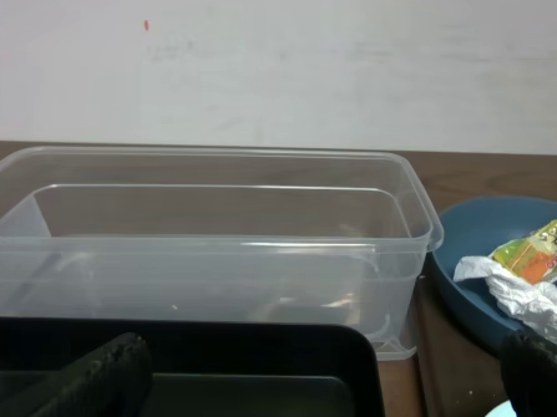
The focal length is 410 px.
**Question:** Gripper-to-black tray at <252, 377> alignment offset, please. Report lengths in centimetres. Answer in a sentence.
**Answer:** For the TCP to aim directly at the black tray at <252, 377>, the required in-plane correction is 4.7 centimetres to the left and 14.8 centimetres down.

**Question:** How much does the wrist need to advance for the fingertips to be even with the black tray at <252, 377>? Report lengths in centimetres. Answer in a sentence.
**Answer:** Depth-wise, along the approach, the black tray at <252, 377> lies in front of the fingers by 12.2 centimetres.

